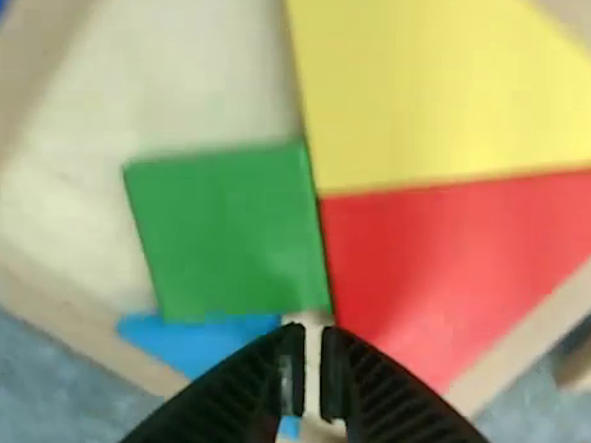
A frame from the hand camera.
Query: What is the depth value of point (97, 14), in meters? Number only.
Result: 0.10
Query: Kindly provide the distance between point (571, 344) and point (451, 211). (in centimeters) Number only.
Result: 5
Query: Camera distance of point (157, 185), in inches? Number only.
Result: 4
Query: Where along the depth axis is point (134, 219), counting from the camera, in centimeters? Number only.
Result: 12
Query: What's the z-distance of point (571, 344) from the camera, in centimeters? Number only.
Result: 12
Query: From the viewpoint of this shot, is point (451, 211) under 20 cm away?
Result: Yes
